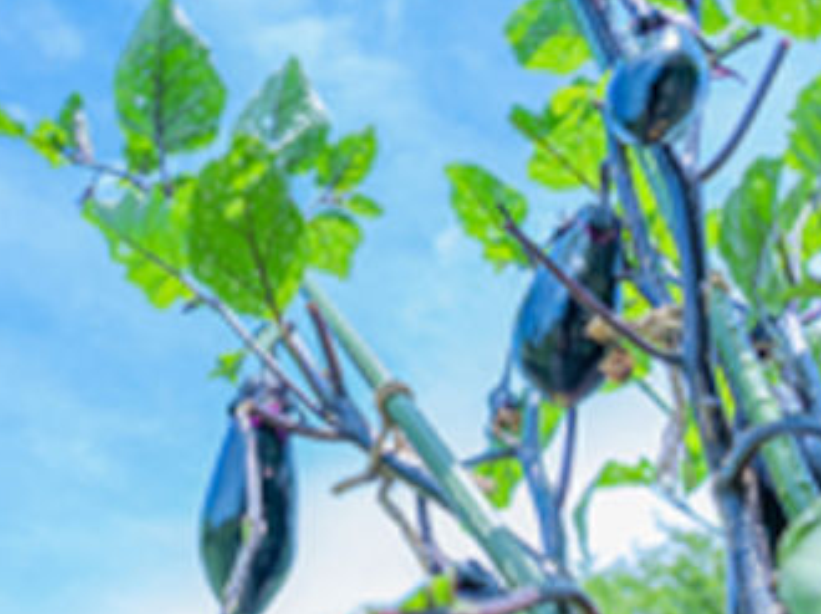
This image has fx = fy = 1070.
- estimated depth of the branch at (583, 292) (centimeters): 54
